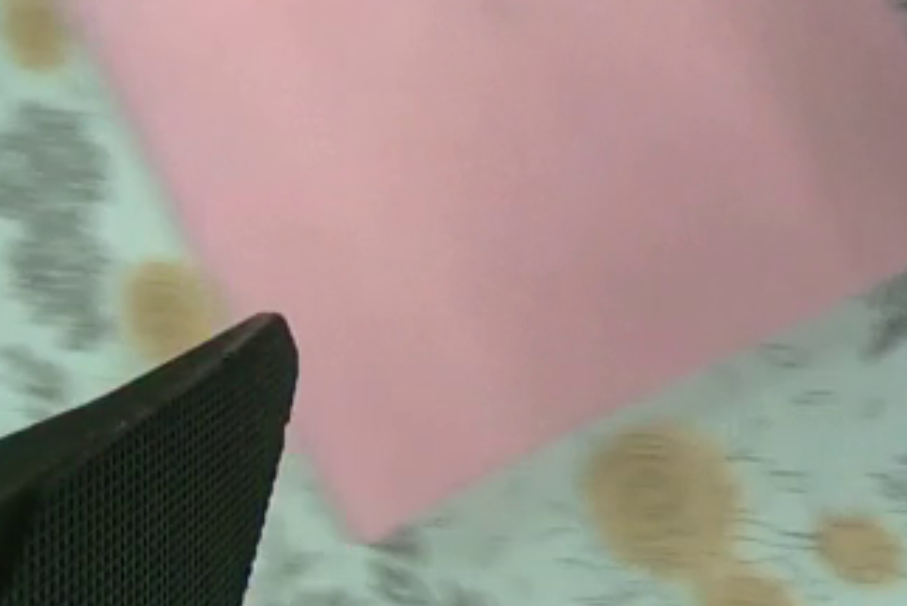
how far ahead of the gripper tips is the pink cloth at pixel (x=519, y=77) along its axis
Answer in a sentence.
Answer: Measured along the approach axis, the fingertips are short of the pink cloth by 139mm.
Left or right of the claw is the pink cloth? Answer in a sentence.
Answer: To grasp the pink cloth, the jaws have to slide left.
